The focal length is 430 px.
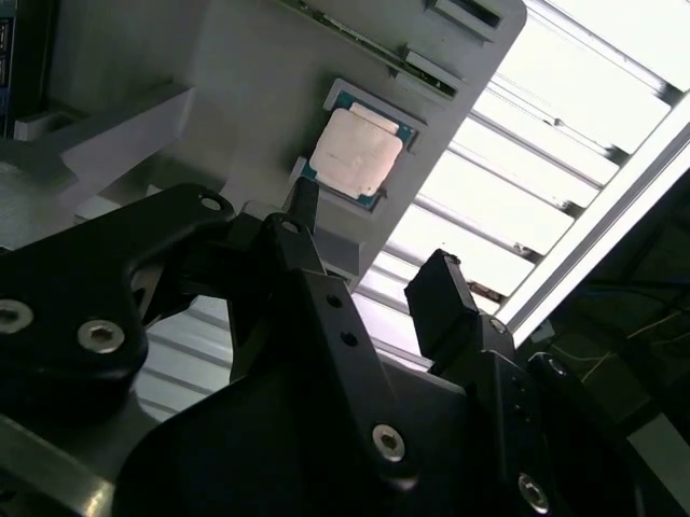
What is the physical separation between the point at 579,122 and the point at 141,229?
253 millimetres

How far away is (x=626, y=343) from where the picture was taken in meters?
1.360

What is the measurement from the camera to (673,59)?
0.756ft

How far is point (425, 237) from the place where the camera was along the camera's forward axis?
0.288 meters

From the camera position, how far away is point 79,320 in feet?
0.204

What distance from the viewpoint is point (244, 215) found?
4.68 inches

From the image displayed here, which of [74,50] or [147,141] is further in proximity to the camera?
[74,50]

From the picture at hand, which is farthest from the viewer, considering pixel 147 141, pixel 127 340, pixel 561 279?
pixel 561 279

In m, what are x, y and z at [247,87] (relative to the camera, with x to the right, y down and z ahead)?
(-0.053, -0.094, 0.236)

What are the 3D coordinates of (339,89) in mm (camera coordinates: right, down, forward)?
(-2, -88, 225)

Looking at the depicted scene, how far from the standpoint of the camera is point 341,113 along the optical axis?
22.8 cm

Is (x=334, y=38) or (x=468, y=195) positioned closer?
(x=334, y=38)

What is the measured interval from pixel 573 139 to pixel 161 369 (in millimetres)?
353

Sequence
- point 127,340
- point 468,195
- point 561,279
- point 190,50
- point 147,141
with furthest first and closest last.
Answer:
1. point 561,279
2. point 468,195
3. point 190,50
4. point 147,141
5. point 127,340

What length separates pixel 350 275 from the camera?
0.824 ft

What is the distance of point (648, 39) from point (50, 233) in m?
0.293

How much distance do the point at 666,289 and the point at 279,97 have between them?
1.422 meters

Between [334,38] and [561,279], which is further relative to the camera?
[561,279]

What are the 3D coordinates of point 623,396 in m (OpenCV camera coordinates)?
(0.995, 0.500, 1.498)

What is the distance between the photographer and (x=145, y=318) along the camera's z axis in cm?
9.3

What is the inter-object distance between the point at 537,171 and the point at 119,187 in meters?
0.263

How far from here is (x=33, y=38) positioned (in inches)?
8.64

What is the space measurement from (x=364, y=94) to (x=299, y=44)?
0.043 m
